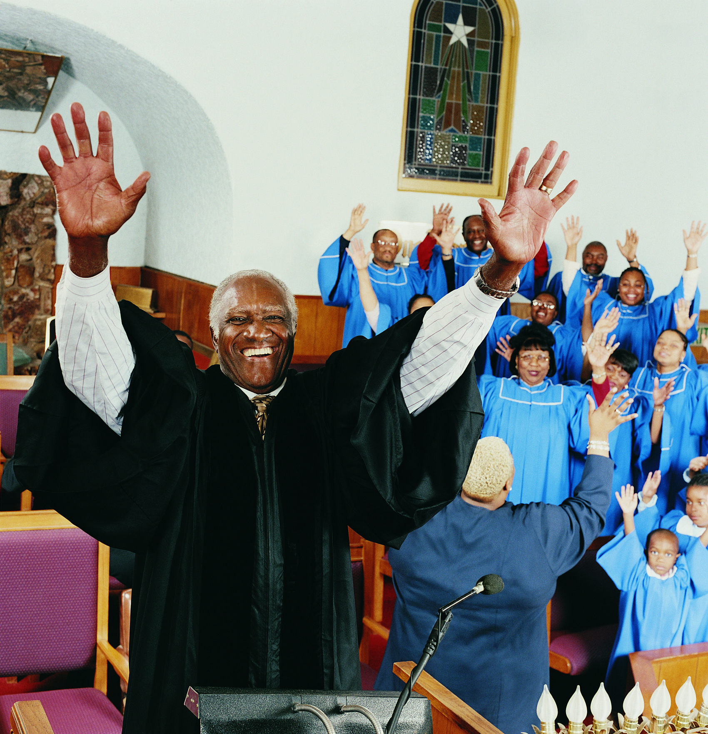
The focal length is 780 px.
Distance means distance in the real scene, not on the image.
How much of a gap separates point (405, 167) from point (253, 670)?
5696mm

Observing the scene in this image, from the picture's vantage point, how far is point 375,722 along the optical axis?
1.01 meters

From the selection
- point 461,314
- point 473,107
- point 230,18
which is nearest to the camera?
point 461,314

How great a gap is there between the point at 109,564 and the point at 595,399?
9.46 feet

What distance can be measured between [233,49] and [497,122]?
7.92 ft

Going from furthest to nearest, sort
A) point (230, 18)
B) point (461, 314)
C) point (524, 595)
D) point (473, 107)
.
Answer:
point (473, 107) → point (230, 18) → point (524, 595) → point (461, 314)

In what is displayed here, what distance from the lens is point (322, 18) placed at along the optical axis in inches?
238

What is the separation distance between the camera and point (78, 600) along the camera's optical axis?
8.29 feet

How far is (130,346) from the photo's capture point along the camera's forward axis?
1.29m

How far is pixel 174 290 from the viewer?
7.33 m

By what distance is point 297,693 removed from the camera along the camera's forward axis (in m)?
1.06

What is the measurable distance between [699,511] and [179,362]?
9.71 ft

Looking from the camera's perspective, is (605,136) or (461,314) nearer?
(461,314)

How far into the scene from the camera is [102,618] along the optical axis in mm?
2557

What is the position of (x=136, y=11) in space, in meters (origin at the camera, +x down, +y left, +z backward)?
(-2.52, 1.54, -5.55)

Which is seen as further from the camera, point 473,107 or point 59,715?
point 473,107

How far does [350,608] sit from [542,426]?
301cm

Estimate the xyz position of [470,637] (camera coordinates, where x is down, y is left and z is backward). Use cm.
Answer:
(80, -35, -233)

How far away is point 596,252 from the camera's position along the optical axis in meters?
6.07

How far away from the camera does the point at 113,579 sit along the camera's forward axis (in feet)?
10.2

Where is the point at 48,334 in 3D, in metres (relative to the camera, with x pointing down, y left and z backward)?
(-0.14, 1.38, -3.54)

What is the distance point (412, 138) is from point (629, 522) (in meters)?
4.22

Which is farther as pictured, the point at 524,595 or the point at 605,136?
the point at 605,136
